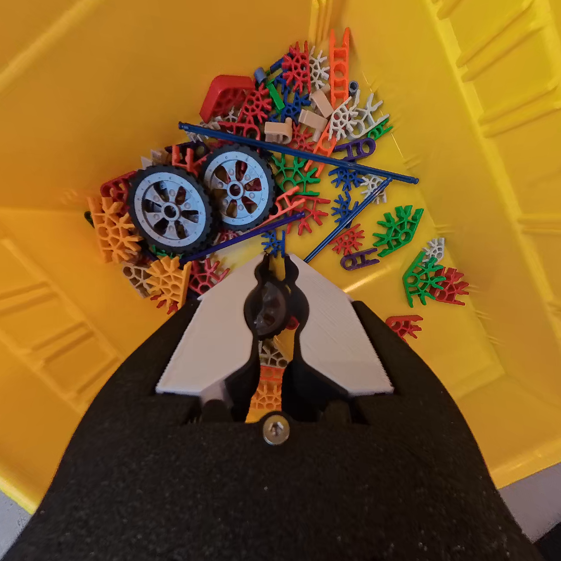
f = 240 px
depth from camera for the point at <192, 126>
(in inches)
Roughly 4.8in
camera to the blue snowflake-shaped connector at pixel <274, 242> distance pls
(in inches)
Roughly 5.9in
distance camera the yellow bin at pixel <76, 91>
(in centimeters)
Roughly 8.2cm
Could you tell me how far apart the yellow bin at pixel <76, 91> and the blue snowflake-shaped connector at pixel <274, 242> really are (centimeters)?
Roughly 10.4cm
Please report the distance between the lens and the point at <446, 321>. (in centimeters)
Roughly 16.9cm
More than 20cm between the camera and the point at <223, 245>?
No
